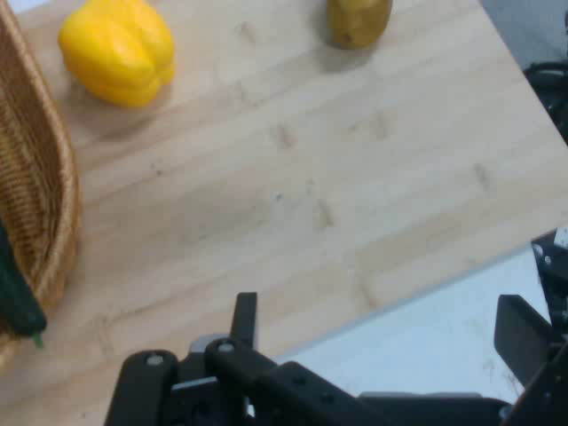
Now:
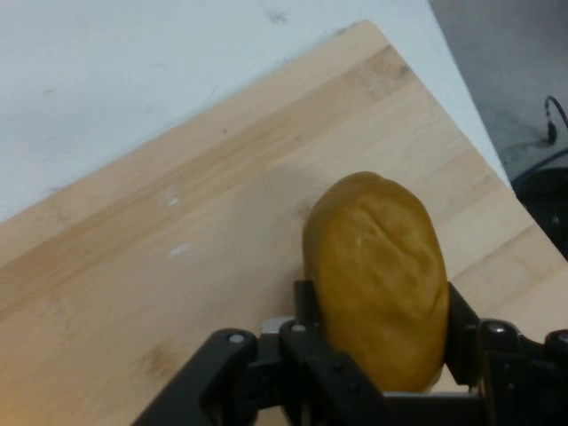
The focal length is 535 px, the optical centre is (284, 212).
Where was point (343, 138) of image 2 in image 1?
out of view
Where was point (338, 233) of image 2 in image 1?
out of view
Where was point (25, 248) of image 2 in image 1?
out of view
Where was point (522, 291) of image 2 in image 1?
[447, 16]
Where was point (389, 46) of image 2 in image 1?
out of view
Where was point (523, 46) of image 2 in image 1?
out of view
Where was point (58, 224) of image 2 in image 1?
out of view
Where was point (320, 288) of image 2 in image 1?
out of view
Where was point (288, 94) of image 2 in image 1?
out of view
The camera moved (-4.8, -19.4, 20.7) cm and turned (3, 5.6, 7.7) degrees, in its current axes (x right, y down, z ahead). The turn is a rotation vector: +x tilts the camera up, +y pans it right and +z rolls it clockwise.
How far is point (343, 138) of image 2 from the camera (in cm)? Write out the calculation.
Same point in image 1: out of view, so can't triangulate
Estimated depth: about 28.7 cm
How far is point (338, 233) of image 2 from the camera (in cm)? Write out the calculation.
Same point in image 1: out of view, so can't triangulate
Estimated depth: about 17.5 cm
